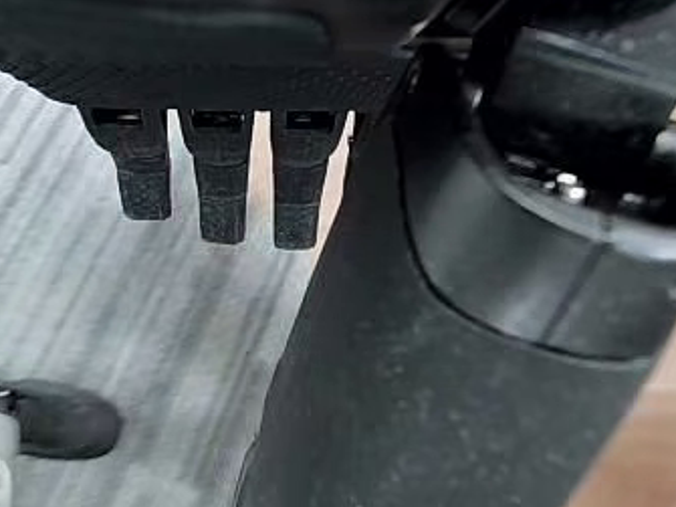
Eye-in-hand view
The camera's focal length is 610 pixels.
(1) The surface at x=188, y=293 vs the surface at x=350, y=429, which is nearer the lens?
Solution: surface at x=350, y=429
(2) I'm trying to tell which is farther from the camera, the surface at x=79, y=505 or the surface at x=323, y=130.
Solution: surface at x=79, y=505
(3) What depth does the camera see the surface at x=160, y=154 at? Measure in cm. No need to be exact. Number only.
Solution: 15
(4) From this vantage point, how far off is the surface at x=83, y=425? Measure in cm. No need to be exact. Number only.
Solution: 54
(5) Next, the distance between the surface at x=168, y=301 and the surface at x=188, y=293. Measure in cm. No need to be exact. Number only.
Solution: 2
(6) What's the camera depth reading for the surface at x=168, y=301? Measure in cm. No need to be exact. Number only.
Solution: 60
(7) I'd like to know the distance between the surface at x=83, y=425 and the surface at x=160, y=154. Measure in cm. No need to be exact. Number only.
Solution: 46
